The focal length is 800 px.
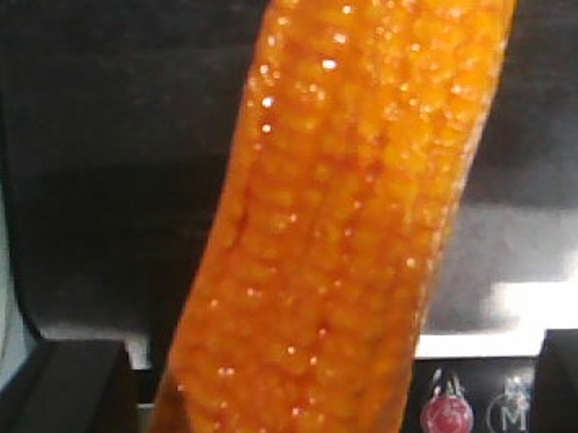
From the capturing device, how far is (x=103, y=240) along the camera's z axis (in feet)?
0.551

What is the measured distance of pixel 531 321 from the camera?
0.533 feet

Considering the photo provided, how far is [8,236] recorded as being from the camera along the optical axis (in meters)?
0.171

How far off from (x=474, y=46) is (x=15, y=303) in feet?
0.384

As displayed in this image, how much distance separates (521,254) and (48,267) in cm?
9.7

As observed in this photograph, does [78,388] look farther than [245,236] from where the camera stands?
No

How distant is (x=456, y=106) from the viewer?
0.122 meters

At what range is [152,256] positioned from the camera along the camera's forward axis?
16.7cm

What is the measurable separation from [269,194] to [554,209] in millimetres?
64

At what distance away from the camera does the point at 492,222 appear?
0.160 metres

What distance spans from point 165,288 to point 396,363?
60mm

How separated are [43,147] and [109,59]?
0.075ft

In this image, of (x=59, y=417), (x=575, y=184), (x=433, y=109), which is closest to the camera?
(x=59, y=417)

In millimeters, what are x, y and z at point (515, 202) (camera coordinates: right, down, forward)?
(45, -3, 159)

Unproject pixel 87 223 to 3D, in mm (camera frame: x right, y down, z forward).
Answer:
(-42, 1, 168)

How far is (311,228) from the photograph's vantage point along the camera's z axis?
0.410 ft

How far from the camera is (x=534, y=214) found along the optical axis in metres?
0.159

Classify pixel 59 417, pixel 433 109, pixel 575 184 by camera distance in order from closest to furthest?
pixel 59 417
pixel 433 109
pixel 575 184

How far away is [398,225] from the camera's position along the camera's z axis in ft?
0.405

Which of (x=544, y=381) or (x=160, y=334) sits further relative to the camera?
(x=160, y=334)

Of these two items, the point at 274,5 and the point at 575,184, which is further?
the point at 575,184

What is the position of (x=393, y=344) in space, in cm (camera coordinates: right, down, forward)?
(1.6, 2.0, 12.6)

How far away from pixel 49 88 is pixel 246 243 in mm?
63
